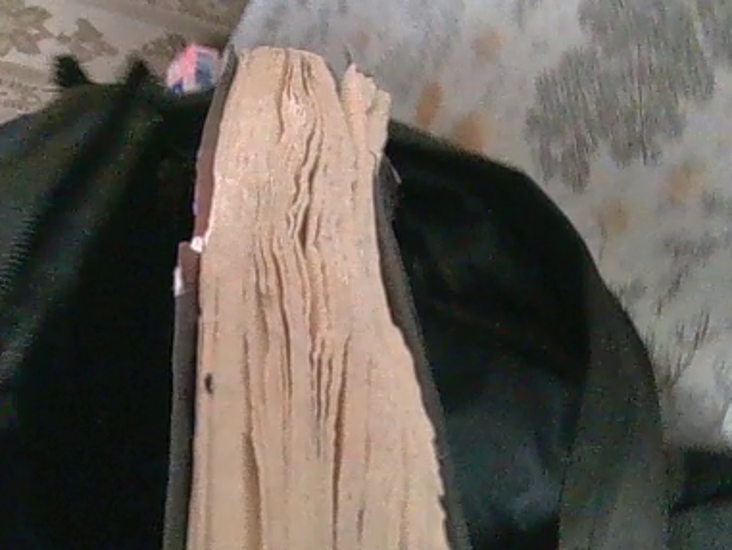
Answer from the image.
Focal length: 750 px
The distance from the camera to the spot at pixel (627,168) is 0.30 m.
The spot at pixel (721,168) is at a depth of 0.27 m.
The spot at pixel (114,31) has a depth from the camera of 0.62 m.
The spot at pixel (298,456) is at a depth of 0.06 m.
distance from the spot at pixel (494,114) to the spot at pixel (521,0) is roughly 0.05 m
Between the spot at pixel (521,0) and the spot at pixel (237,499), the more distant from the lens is the spot at pixel (521,0).
